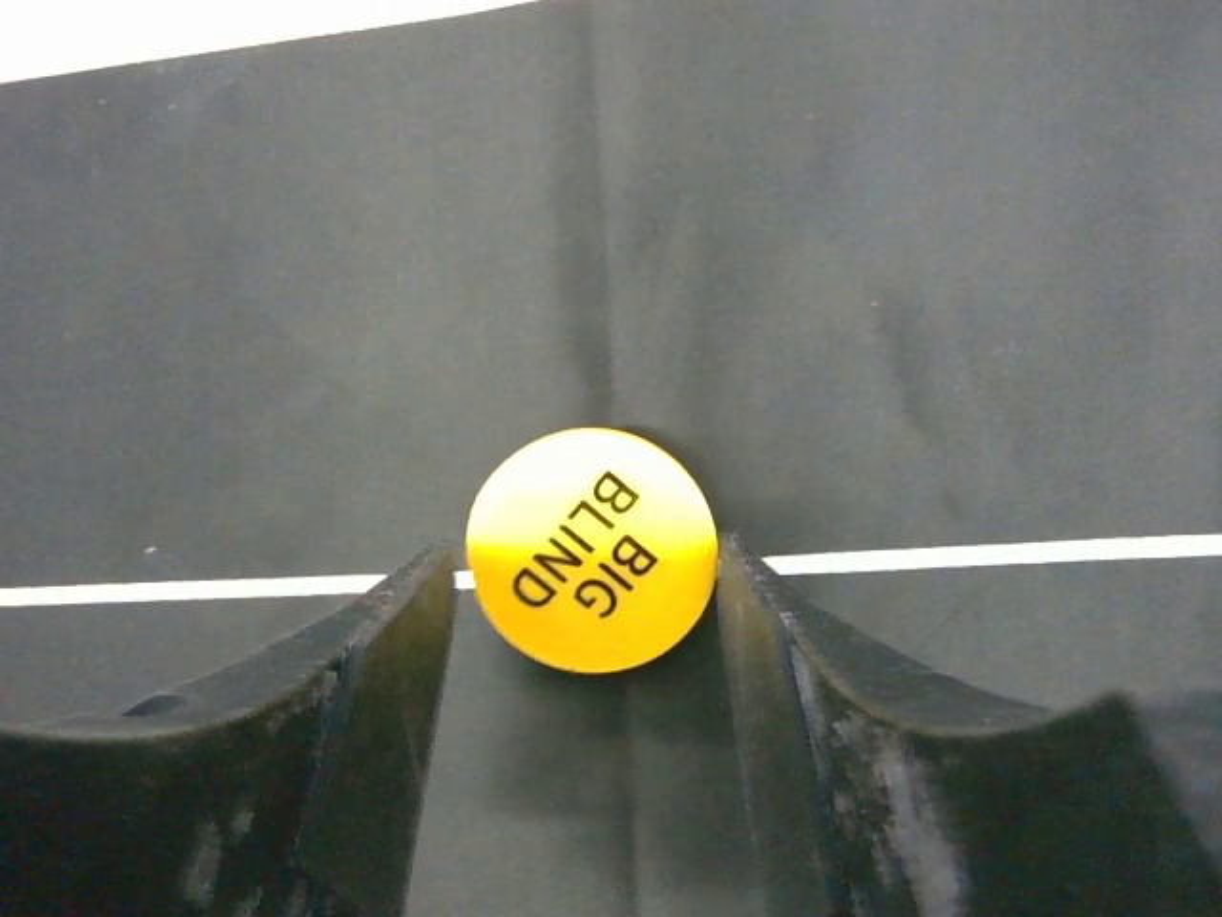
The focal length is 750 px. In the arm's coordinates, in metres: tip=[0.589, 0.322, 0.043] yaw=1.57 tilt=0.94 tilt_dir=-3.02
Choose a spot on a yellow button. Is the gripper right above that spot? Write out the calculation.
Yellow button: pixel (592, 533)
Spot straight below the gripper: (593, 559)
Error right in the image ≈ 0.000 m
Error up in the image ≈ 0.005 m
Image right, in the arm's axes = (cos(yaw), sin(yaw)) = (cos(1.57), sin(1.57)) = (0.001, 1.000)
Image up, in the arm's axes = (-sin(yaw), cos(yaw)) = (-1.000, 0.001)
Move = error right * image right + error up * image up = 0.000 * (0.001, 1.000) + 0.005 * (-1.000, 0.001) = (-0.005, 0.000) m
Goal = tip + move = (0.589, 0.322) + (-0.005, 0.000) = (0.584, 0.322) m
Distance to move = sqrt((-0.005)^2 + 0.000^2) = 0.005 m
Lined up (within 0.02 m)? 0.005 < 0.02, so yes
